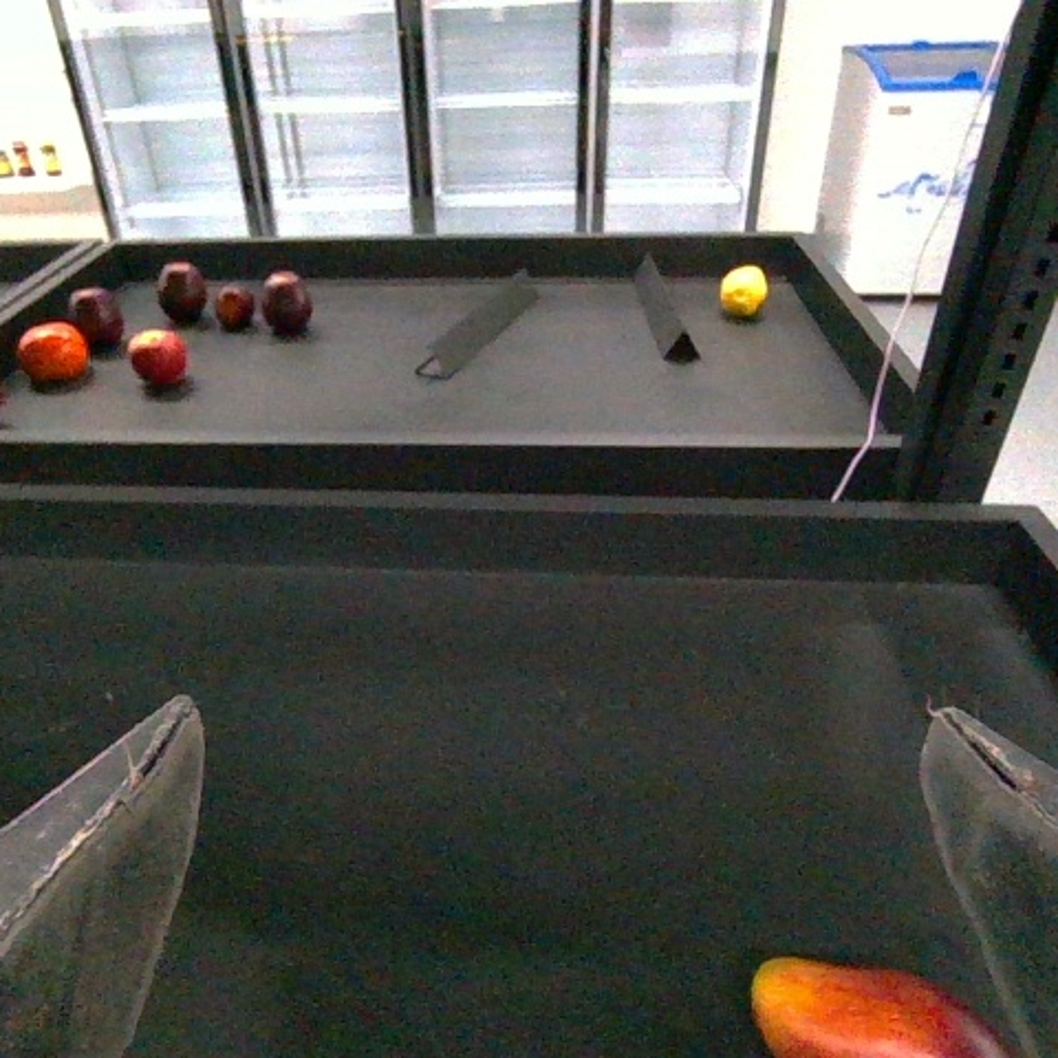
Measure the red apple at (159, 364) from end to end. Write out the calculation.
Actual size ≈ 7.4 cm
Opposite edges: (154, 329), (163, 385)
Size in pixels = sqrt((163 - 154)^2 + (385 - 329)^2) = 57 px
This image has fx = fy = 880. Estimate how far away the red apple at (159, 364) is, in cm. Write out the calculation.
Depth = focal length * actual size / size in pixels = 880 * 7.4 / 57 = 114.2 cm
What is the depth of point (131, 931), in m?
0.083
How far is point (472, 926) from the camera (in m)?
0.525
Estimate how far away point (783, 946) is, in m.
0.508
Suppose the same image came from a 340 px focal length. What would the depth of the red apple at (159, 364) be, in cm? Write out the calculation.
Depth = focal length * actual size / size in pixels = 340 * 7.4 / 57 = 44.1 cm
